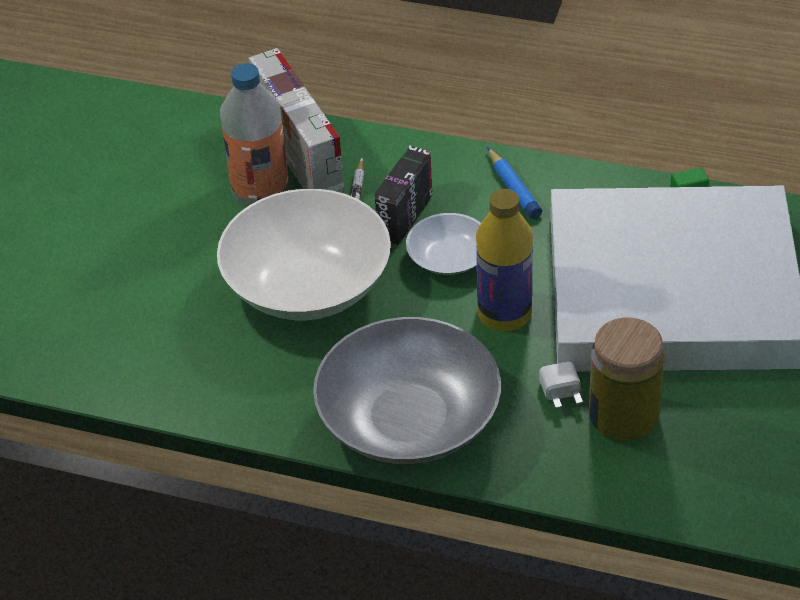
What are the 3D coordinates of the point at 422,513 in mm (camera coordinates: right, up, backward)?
(33, -310, -2692)

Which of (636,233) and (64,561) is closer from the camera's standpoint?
(64,561)

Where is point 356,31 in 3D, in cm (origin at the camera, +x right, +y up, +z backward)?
(-8.1, 50.3, -347.1)

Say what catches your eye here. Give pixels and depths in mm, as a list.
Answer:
- plug (560, 383): 1884 mm
- box (405, 192): 2034 mm

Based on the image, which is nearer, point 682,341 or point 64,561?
point 64,561

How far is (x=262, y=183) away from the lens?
2.086m

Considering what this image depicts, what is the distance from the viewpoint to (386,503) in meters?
2.708

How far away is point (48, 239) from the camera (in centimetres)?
209.6

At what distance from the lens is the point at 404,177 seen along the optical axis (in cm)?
203.7

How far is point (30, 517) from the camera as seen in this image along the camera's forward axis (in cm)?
170.1

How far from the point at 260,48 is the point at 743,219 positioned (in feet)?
5.317

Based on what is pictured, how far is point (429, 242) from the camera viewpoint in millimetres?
2058

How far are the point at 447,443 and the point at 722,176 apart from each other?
4.717ft

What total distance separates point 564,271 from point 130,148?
0.566 m

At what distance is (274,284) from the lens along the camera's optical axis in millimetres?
2026

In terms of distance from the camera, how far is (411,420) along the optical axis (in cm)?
188.4

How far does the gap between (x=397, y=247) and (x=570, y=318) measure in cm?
24.4

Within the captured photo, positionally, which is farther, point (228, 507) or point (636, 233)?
point (636, 233)
